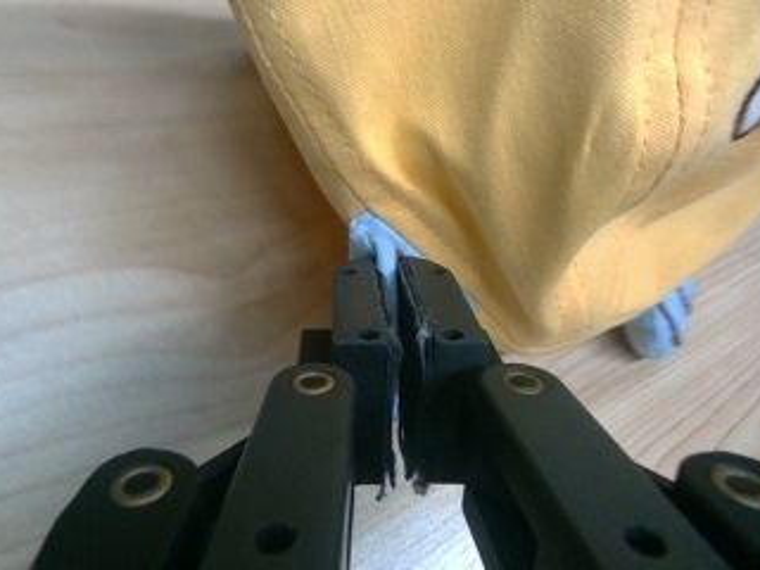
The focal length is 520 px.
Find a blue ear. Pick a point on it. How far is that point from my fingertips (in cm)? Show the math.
Where the fingertips would meet: pixel (386, 315), depth ≈ 11.2 cm
Blue ear: pixel (656, 331), depth ≈ 17.4 cm
Forward = object depth - fingertip depth = 17.4 - 11.2 = 6.2 cm
Right of the fingertips ≈ 9.8 cm
Down from the fingertips ≈ 0.9 cm
Total distance = √(forward² + right² + down²) = √(6.2² + 9.8² + 0.9²) = 11.6 cm
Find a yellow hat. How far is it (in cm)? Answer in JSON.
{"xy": [554, 136], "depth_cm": 11.4}
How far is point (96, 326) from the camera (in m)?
0.131
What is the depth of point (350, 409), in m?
0.068
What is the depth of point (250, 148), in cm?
17.6
